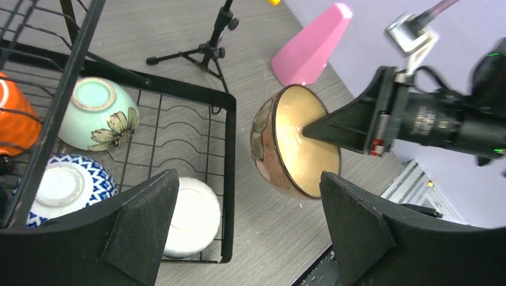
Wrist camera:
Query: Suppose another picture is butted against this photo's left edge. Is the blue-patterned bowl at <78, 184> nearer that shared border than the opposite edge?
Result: yes
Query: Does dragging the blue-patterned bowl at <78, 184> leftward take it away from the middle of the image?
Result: yes
